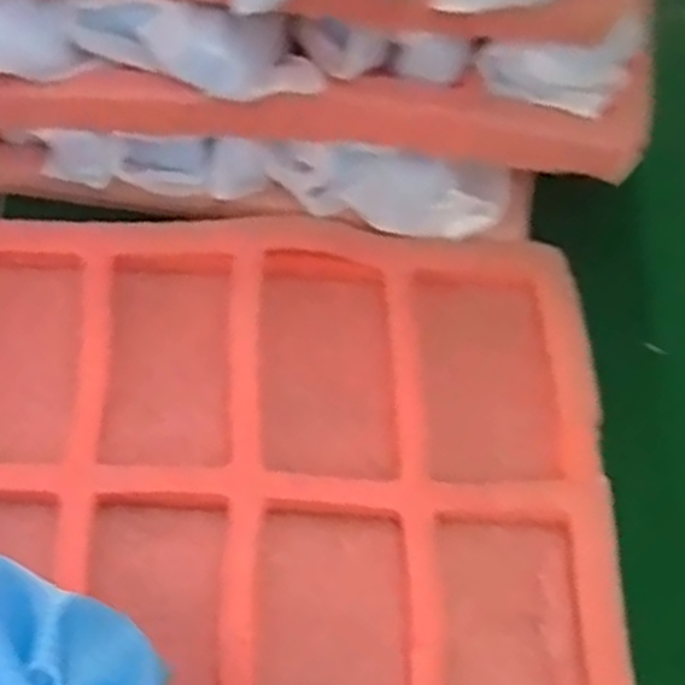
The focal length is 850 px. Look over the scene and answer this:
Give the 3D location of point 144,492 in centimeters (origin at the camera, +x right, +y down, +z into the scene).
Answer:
(-10.5, 7.9, 43.9)

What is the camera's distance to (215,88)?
48.0 cm

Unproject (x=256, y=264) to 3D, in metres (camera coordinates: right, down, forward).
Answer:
(-0.052, -0.043, 0.513)

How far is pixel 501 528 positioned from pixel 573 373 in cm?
10.6

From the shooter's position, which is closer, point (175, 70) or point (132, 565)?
point (132, 565)

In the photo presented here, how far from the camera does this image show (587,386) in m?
0.520

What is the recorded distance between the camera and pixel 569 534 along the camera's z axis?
469 mm

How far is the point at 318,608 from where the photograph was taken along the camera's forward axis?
0.438m

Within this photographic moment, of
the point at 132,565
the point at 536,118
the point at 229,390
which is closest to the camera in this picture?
the point at 132,565

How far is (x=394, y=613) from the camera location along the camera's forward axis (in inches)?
17.17

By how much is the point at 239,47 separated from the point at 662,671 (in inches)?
16.35

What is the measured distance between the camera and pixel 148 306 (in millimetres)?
489

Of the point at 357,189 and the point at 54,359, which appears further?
the point at 357,189

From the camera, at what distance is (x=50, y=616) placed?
31.5 cm

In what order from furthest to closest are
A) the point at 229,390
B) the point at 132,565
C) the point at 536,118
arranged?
1. the point at 536,118
2. the point at 229,390
3. the point at 132,565

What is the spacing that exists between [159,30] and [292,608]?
30.3cm

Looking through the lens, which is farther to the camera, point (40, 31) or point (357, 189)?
point (357, 189)

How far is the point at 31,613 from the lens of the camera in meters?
0.313

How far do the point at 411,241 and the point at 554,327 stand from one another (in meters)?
0.097

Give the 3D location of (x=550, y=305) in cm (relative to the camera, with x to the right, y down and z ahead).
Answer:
(11.7, -1.7, 54.5)

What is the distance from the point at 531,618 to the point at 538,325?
174 mm

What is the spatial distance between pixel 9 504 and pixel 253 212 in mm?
225

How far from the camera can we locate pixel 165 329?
0.484 meters
